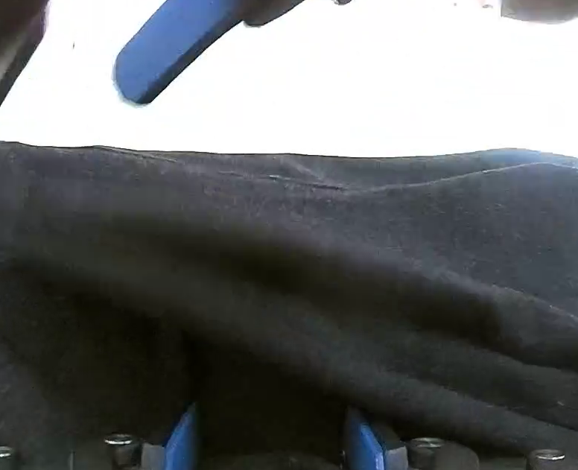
[INFO] depth at pixel (262,64) (millimeters): 508
[INFO] depth at pixel (111,129) (millimeters): 344
[INFO] depth at pixel (424,425) (millimeters): 130
[INFO] depth at pixel (410,16) (millimeters): 986
[INFO] depth at pixel (536,133) (millimeters): 379
[INFO] depth at pixel (421,108) (millimeters): 403
[INFO] pixel (410,16)–pixel (262,64) distance (millimeters): 600
[INFO] pixel (51,106) depth estimate (millimeters): 395
